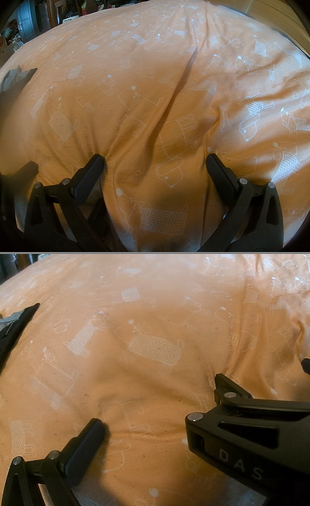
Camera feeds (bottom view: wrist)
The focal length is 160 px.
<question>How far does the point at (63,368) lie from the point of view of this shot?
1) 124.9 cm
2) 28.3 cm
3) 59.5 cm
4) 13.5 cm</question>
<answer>4</answer>
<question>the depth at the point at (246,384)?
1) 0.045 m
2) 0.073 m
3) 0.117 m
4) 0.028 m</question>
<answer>3</answer>
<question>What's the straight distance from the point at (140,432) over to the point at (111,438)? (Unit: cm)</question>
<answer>2.3 cm</answer>
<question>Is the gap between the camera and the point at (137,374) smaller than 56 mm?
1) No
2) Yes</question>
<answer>1</answer>
